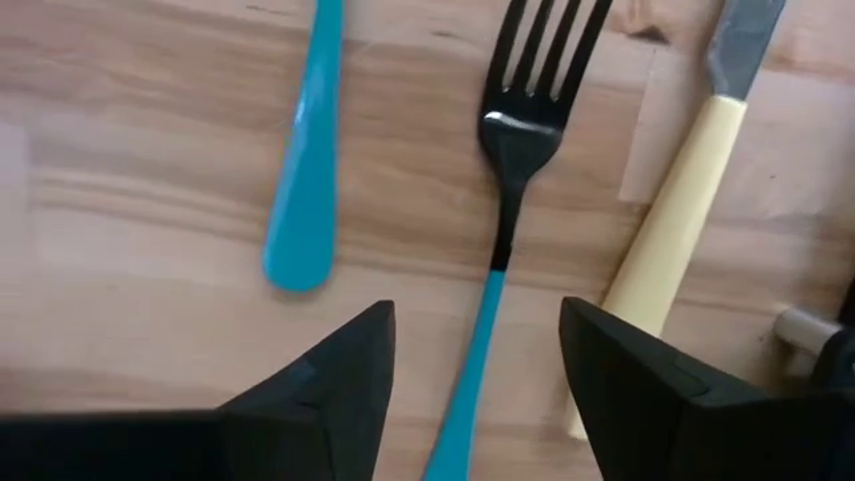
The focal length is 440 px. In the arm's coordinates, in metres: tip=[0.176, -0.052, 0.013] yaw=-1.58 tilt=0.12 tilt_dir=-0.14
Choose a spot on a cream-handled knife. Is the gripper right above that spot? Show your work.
Cream-handled knife: at (668, 229)
Where the gripper would land: (470, 279)
Error right in the picture ≈ 0.058 m
Error up in the picture ≈ 0.018 m
Picture right, in the arm's axes = (cos(yaw), sin(yaw)) = (cos(-1.58), sin(-1.58)) = (-0.009, -1.000)
Picture up, in the arm's axes = (-sin(yaw), cos(yaw)) = (1.000, -0.009)
Move = error right × picture right + error up × picture up = 0.058 × (-0.009, -1.000) + 0.018 × (1.000, -0.009) = (0.017, -0.058) m
New position = tip + move = (0.176, -0.052) + (0.017, -0.058) = (0.193, -0.110) m
Distance to move = √(0.017² + (-0.058)²) = 0.060 m
Lined up (within 0.02 m)? 0.060 ≥ 0.02, so no
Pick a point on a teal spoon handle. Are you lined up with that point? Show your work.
Teal spoon handle: at (301, 147)
Where the gripper would land: (470, 279)
Error right in the picture ≈ -0.049 m
Error up in the picture ≈ 0.041 m
Picture right, in the arm's axes = (cos(yaw), sin(yaw)) = (cos(-1.58), sin(-1.58)) = (-0.009, -1.000)
Picture up, in the arm's axes = (-sin(yaw), cos(yaw)) = (1.000, -0.009)
Move = error right × picture right + error up × picture up = -0.049 × (-0.009, -1.000) + 0.041 × (1.000, -0.009) = (0.041, 0.049) m
New position = tip + move = (0.176, -0.052) + (0.041, 0.049) = (0.217, -0.003) m
Distance to move = √(0.041² + 0.049²) = 0.064 m
Lined up (within 0.02 m)? 0.064 ≥ 0.02, so no
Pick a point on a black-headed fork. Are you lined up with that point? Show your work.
Black-headed fork: at (505, 201)
Where the gripper would land: (470, 279)
Error right in the picture ≈ 0.010 m
Error up in the picture ≈ 0.025 m
Picture right, in the arm's axes = (cos(yaw), sin(yaw)) = (cos(-1.58), sin(-1.58)) = (-0.009, -1.000)
Picture up, in the arm's axes = (-sin(yaw), cos(yaw)) = (1.000, -0.009)
Move = error right × picture right + error up × picture up = 0.010 × (-0.009, -1.000) + 0.025 × (1.000, -0.009) = (0.025, -0.010) m
New position = tip + move = (0.176, -0.052) + (0.025, -0.010) = (0.201, -0.062) m
Distance to move = √(0.025² + (-0.010)²) = 0.027 m
Lined up (within 0.02 m)? 0.027 ≥ 0.02, so no
